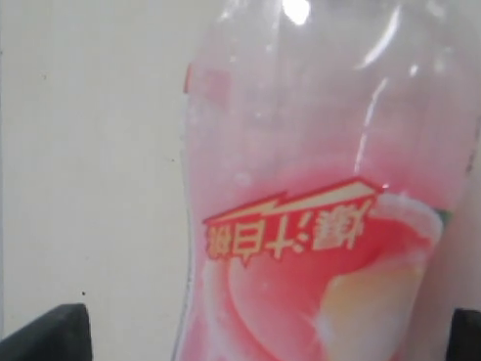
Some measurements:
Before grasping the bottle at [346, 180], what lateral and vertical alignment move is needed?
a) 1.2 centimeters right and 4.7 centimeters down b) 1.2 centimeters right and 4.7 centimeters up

b) 1.2 centimeters right and 4.7 centimeters up

